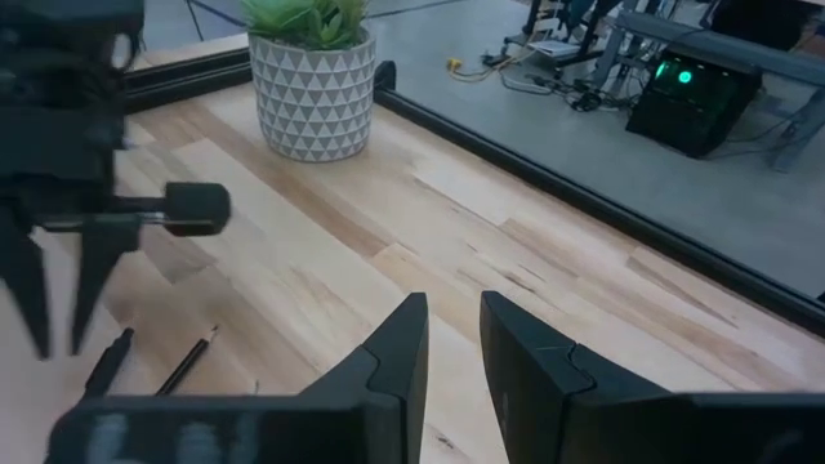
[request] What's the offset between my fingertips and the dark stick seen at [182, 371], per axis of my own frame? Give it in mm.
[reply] 166 mm left, 129 mm down and 132 mm forward to reach the dark stick seen at [182, 371].
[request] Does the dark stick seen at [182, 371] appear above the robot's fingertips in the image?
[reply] No.
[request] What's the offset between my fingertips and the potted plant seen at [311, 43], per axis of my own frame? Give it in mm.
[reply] 112 mm left, 87 mm up and 354 mm forward to reach the potted plant.
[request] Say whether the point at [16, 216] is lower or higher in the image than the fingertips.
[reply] In the image, the point at [16, 216] appears higher than the fingertips.
